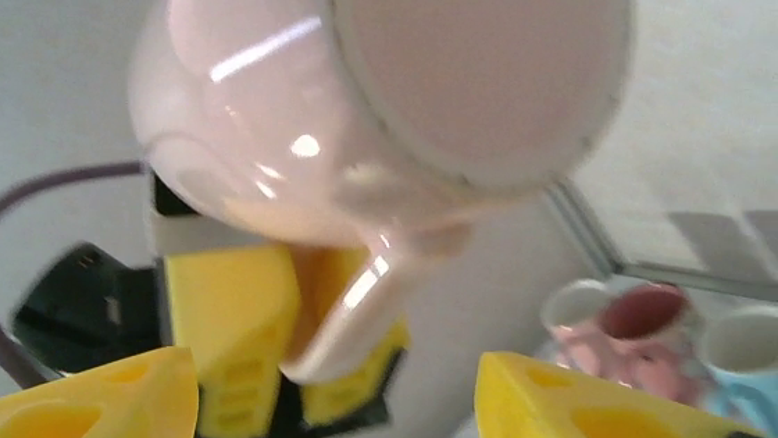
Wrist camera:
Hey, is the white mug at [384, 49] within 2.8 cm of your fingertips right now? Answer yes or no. no
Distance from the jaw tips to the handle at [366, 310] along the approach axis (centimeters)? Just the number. 1.1
